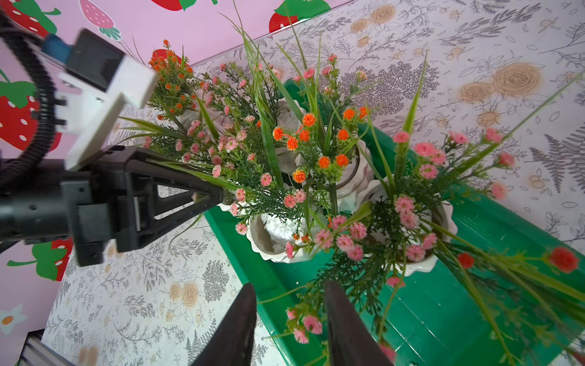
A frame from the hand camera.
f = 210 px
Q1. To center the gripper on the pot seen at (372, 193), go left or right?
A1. Right

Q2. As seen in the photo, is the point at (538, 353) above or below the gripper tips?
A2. Below

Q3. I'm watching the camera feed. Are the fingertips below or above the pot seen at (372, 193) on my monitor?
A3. Below

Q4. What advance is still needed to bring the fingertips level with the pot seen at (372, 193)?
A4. 4.9 inches

